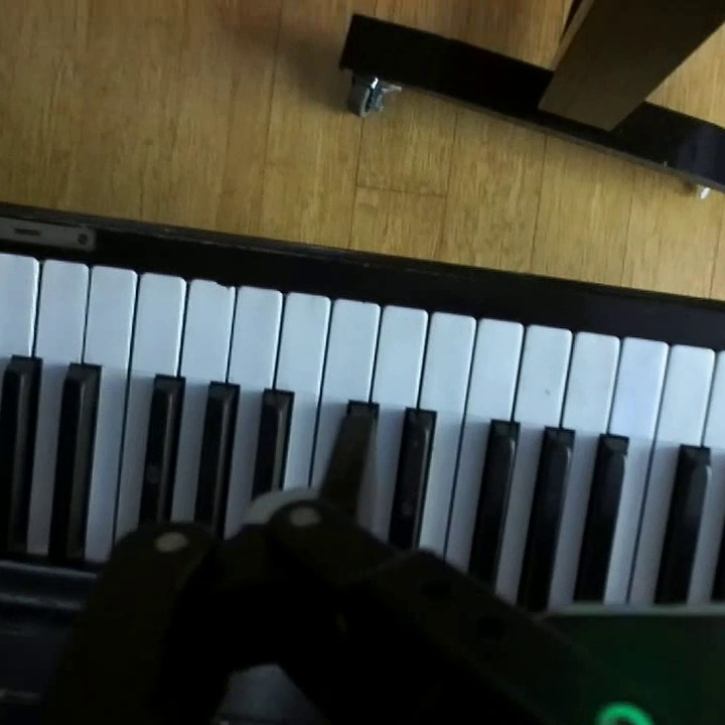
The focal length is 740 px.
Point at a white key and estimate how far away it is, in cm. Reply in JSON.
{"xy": [66, 275], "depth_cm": 35.7}
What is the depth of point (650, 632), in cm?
9.3
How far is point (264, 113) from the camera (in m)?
1.069
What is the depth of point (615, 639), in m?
0.091
